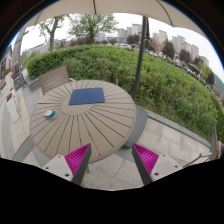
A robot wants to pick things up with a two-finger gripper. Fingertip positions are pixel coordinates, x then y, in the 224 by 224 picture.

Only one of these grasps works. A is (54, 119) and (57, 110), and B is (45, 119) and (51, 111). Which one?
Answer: B

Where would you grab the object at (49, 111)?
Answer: [[51, 119], [56, 112]]

